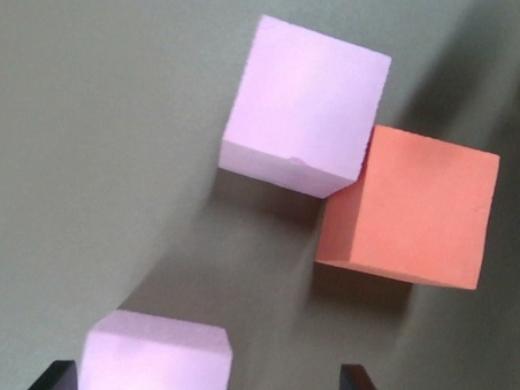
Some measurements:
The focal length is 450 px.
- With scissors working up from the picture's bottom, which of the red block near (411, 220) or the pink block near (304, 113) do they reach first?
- the red block
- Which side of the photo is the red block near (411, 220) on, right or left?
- right
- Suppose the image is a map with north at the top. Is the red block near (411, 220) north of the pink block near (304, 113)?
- no
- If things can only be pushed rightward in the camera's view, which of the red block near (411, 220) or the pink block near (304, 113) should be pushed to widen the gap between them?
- the red block
